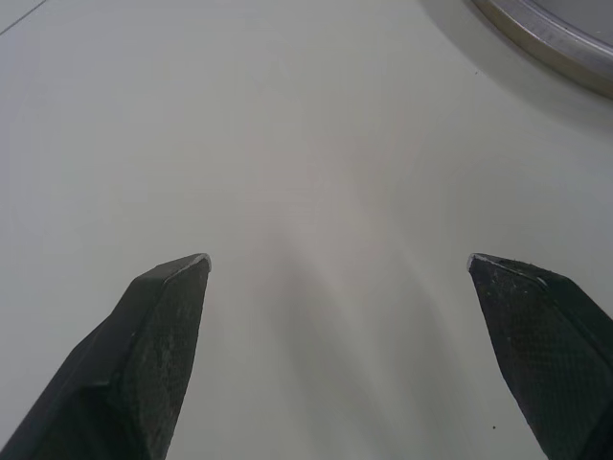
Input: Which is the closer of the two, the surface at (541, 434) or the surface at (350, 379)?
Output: the surface at (541, 434)
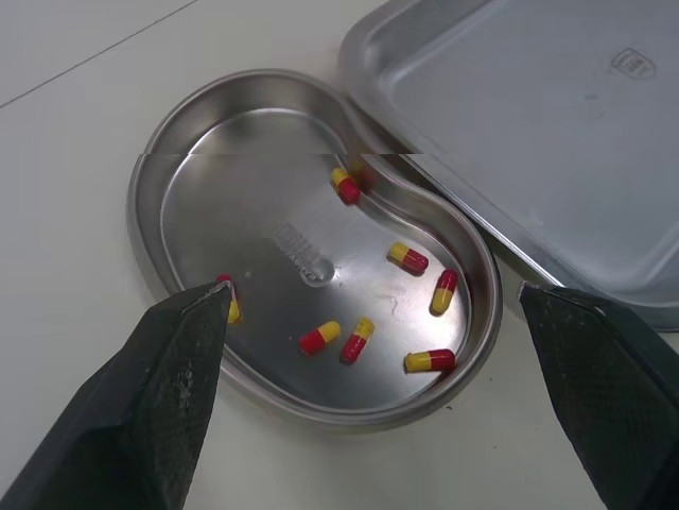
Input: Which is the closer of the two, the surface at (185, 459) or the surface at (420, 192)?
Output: the surface at (185, 459)
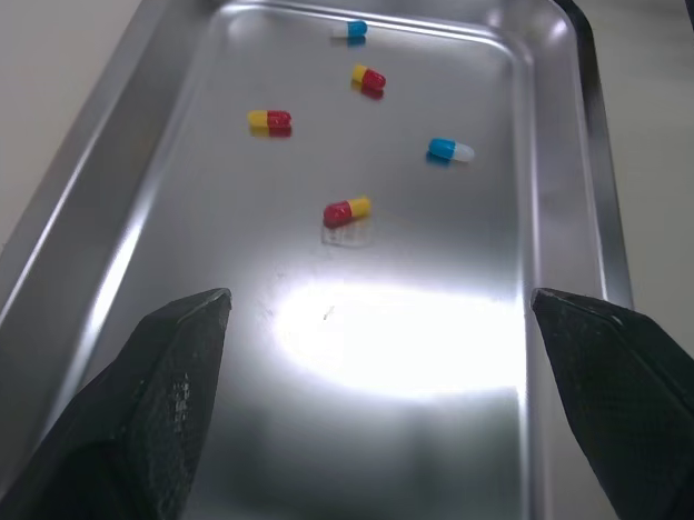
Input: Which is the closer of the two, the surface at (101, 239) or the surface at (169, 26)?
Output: the surface at (101, 239)
